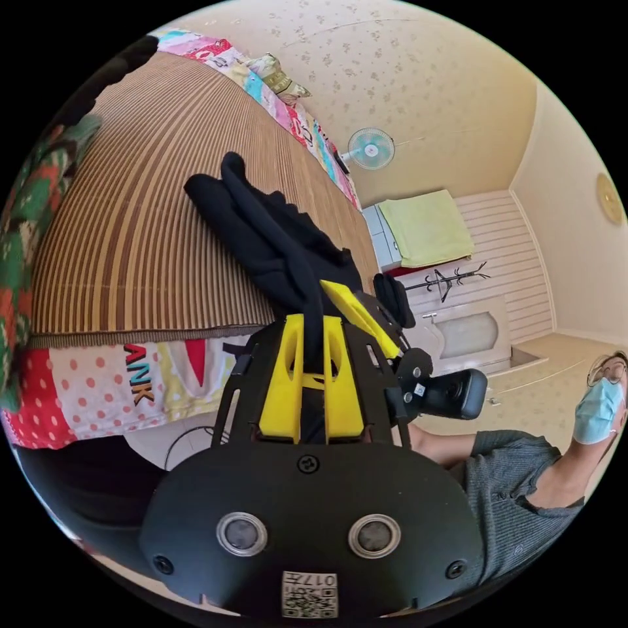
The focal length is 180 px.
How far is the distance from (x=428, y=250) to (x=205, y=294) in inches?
115.52

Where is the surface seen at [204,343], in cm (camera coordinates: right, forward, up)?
(-16.8, 24.7, -3.4)

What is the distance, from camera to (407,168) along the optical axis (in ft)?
5.91

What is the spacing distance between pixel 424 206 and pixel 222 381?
3.30 m

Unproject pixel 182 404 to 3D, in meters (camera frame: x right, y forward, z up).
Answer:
(-0.201, 0.218, -0.125)

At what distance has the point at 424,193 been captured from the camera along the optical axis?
2.26m

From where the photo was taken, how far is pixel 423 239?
7.616ft

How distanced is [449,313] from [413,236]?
137.9cm

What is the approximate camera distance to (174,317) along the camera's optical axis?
0.21 m

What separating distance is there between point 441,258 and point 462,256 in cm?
36.6

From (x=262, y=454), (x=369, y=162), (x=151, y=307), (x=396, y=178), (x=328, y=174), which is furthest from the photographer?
(x=396, y=178)

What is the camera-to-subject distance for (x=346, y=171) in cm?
149.8

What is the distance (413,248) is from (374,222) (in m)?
0.73

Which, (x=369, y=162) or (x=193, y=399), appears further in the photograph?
(x=369, y=162)

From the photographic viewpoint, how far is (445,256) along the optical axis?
2.25 metres

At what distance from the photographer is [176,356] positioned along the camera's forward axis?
207 mm

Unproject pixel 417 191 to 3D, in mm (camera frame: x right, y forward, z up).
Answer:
(1618, 2248, 2065)

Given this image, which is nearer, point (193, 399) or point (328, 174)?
point (193, 399)

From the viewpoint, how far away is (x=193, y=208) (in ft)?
0.82

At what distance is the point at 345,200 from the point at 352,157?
79.1 cm

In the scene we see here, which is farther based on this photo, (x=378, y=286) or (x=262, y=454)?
(x=378, y=286)

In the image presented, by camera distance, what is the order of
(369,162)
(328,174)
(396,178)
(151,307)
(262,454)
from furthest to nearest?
(396,178) > (369,162) > (328,174) > (151,307) > (262,454)

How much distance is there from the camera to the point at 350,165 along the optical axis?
5.165 ft
